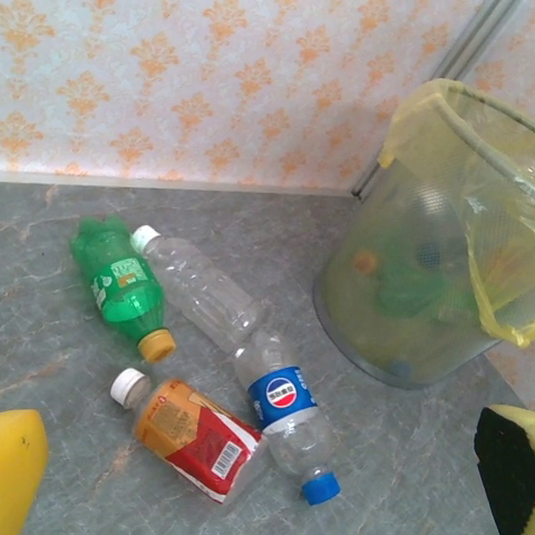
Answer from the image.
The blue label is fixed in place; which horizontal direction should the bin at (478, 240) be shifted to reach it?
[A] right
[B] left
B

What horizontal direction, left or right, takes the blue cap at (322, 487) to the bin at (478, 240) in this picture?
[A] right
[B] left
A

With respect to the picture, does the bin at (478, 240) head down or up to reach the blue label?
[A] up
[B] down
B

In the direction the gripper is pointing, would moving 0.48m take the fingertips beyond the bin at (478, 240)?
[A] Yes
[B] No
A

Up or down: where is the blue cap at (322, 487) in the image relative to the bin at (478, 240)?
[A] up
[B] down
B

